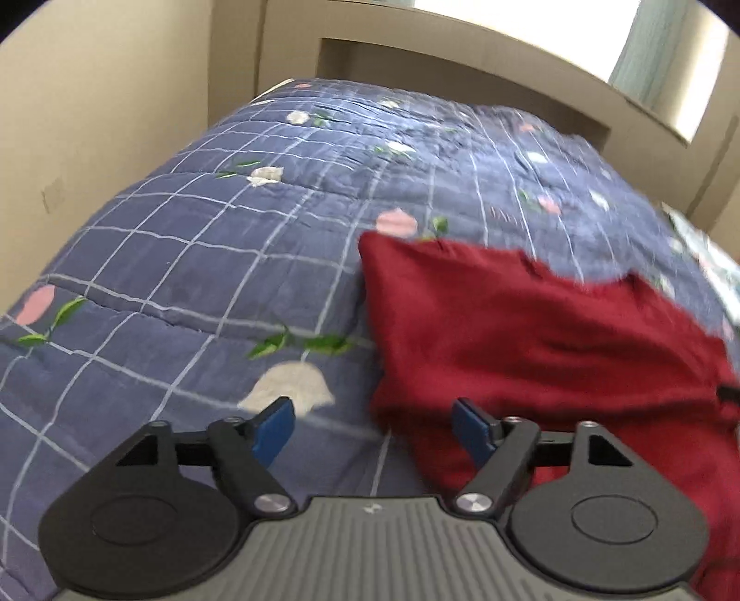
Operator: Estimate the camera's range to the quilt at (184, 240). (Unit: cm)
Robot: 26.5 centimeters.
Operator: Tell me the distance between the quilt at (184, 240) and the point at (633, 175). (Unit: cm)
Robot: 188.8 centimeters.
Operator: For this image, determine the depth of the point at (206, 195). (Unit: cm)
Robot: 31.7 centimeters.
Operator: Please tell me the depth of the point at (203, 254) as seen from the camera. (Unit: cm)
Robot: 25.7 centimeters.
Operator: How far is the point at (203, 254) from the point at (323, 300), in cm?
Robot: 11.2 centimeters.
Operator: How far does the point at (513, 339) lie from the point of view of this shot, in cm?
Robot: 23.3 centimeters.
